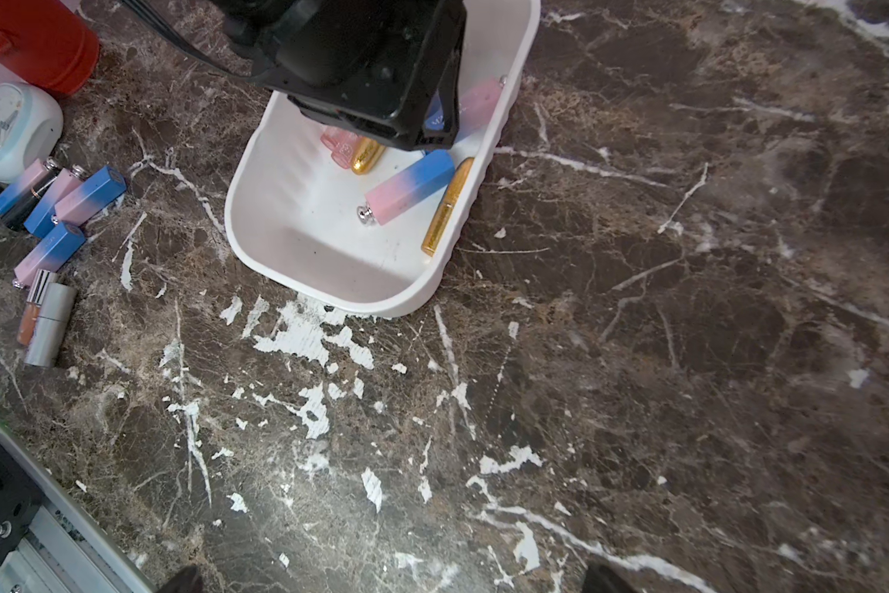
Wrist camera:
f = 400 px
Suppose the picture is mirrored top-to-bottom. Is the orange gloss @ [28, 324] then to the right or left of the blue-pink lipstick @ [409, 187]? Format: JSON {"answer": "left"}
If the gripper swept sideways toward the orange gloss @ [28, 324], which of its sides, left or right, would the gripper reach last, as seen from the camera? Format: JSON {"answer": "left"}
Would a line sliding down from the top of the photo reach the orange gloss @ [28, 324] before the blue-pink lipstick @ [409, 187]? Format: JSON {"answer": "no"}
